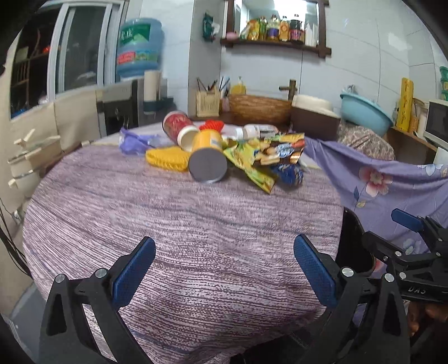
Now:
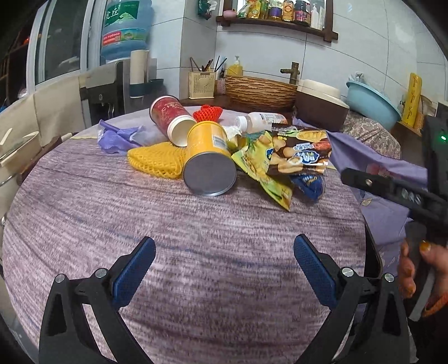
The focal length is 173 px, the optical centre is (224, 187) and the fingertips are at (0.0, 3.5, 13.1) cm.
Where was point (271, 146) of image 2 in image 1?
[258, 148]
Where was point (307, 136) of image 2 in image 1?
[288, 138]
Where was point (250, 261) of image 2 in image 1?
[233, 221]
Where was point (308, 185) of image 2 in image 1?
[283, 172]
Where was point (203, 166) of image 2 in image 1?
[201, 158]
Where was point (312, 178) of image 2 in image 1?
[285, 166]
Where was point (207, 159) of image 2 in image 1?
[204, 153]
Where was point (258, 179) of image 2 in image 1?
[243, 168]
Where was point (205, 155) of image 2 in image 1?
[203, 150]
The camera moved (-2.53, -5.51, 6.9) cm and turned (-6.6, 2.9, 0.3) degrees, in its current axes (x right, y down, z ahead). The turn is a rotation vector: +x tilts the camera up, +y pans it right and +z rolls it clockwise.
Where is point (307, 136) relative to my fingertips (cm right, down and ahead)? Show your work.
Match in image 1: (288, 138)
Lens distortion: too large to triangulate
Depth ≈ 26.1 cm
Right of the camera ≈ 14.2 cm
Down from the camera ≈ -8.8 cm
Offset = (right, down, depth) − fingertips = (14.2, -8.8, 26.1) − (0.0, 3.5, 13.1) = (14.2, -12.3, 13.0) cm
Between the fingers? no
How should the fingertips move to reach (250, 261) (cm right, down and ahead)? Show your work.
Match in image 1: (233, 221)
Lens distortion: too large to triangulate
Depth ≈ 16.0 cm
Right of the camera ≈ 2.6 cm
Down from the camera ≈ 7.3 cm
Offset = (right, down, depth) − fingertips = (2.6, 7.3, 16.0) − (0.0, 3.5, 13.1) = (2.6, 3.8, 2.9) cm
Between the fingers? no
